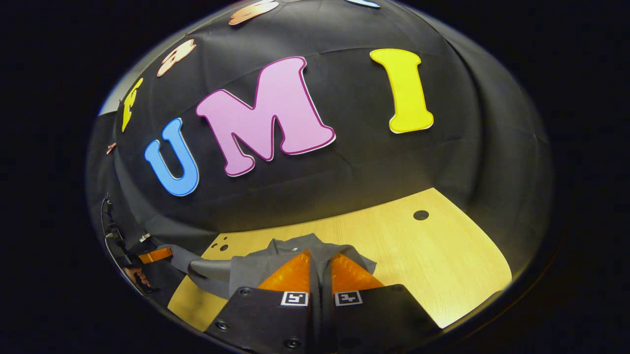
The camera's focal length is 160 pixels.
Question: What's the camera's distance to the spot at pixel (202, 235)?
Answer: 69.0 centimetres

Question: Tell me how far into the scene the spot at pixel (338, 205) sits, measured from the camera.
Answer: 56.7 centimetres

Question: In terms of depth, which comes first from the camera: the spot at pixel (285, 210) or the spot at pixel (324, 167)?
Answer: The spot at pixel (324, 167)

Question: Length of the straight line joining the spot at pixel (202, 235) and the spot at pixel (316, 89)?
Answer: 97.4 centimetres

